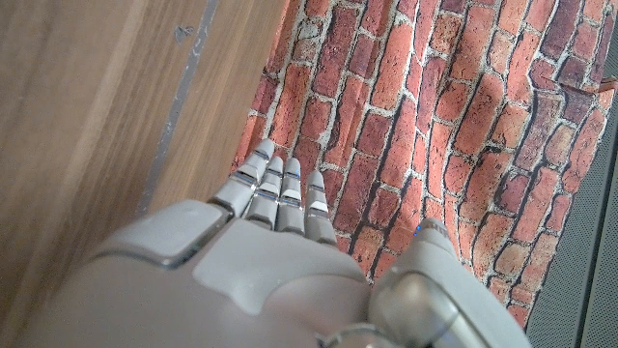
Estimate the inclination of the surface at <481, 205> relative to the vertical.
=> 21°
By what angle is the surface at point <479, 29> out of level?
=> 77°
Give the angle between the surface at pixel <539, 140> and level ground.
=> 89°
